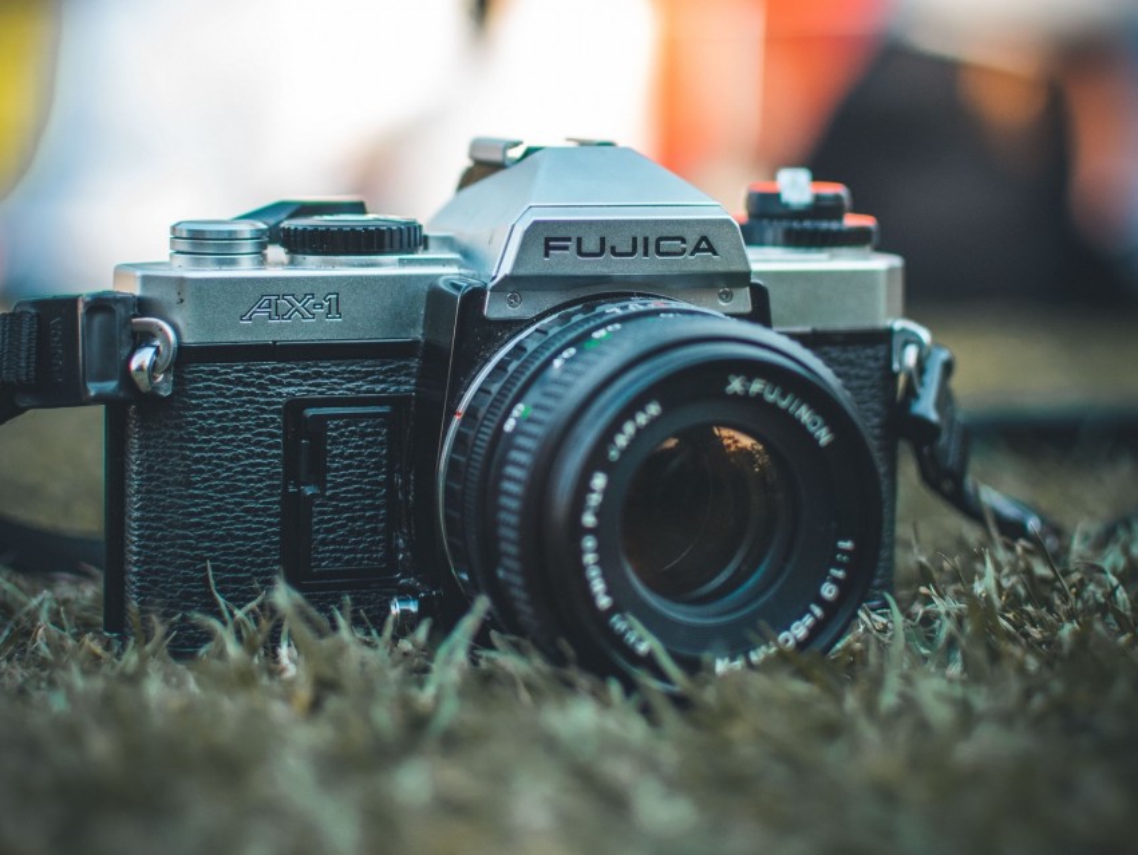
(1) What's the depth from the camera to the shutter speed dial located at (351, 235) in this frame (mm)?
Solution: The shutter speed dial located at (351, 235) sits about 367 mm away.
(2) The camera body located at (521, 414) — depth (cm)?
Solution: About 33.7 cm from the camera.
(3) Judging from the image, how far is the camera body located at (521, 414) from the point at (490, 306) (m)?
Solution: I get 0.027 m.
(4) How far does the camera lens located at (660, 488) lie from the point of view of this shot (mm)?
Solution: It's 347 mm away.
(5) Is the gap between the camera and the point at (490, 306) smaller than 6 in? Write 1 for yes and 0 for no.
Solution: 0
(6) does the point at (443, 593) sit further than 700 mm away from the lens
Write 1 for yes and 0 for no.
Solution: 0
